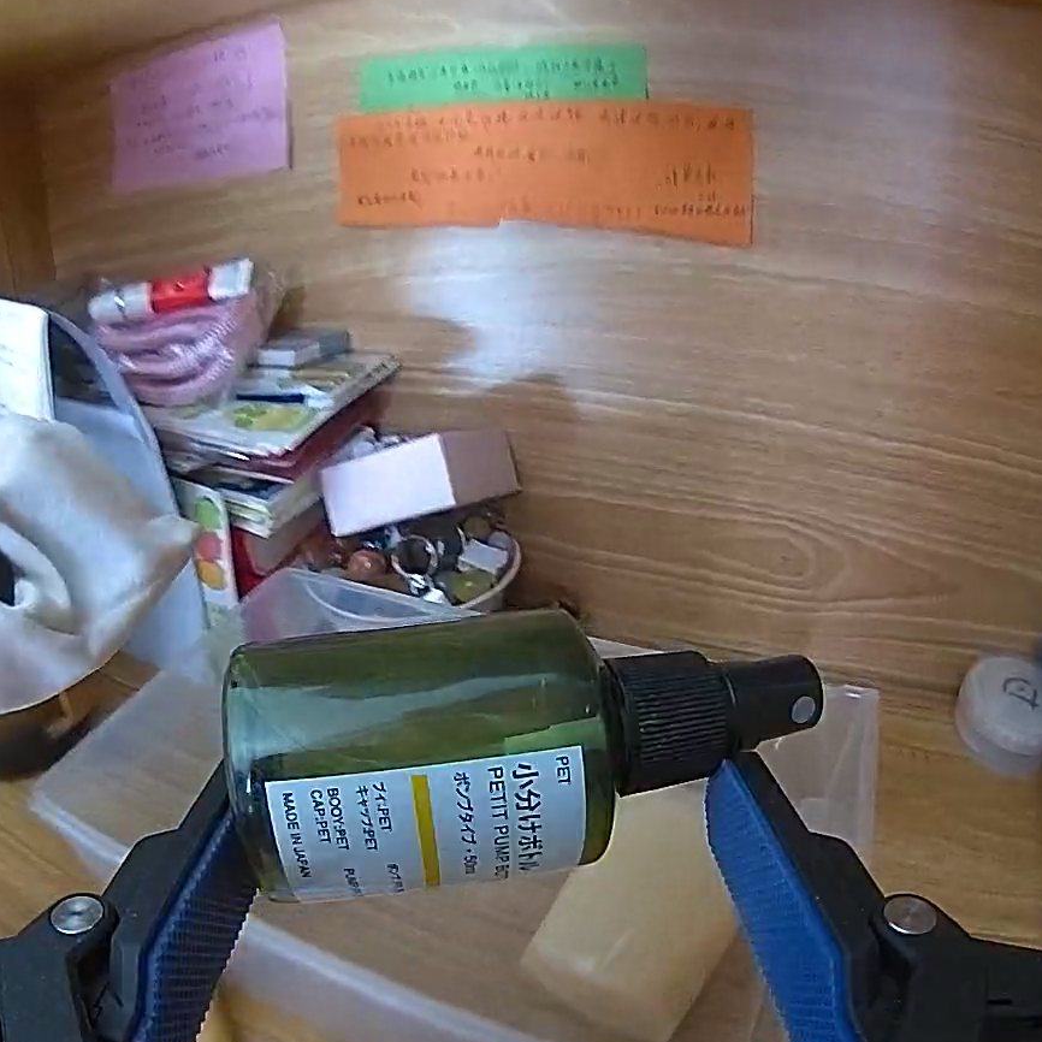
**Question:** Sweeping a sheet leftward across the whole view, which ends up covered first: the dark green spray bottle at pixel <475, 749> or the black ribbed pump cap at pixel <690, 711>?
**Answer:** the black ribbed pump cap

**Question:** Knock the black ribbed pump cap at pixel <690, 711> into the dark green spray bottle at pixel <475, 749>: which way does the dark green spray bottle at pixel <475, 749> go on camera, right or left?
**Answer:** left

